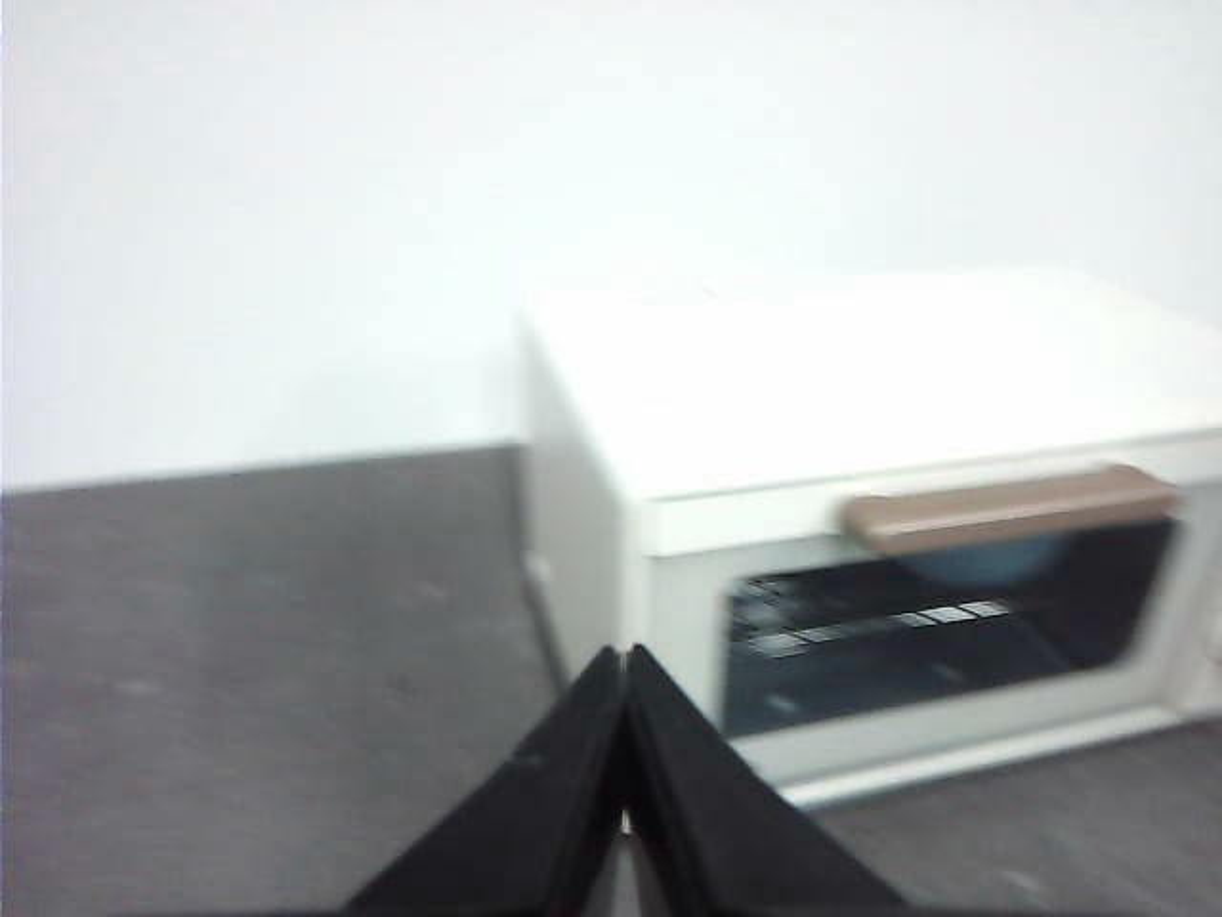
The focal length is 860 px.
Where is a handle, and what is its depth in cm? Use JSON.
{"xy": [1114, 495], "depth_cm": 33.3}
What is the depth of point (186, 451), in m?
0.710
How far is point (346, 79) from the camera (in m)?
0.610
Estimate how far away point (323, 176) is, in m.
0.636
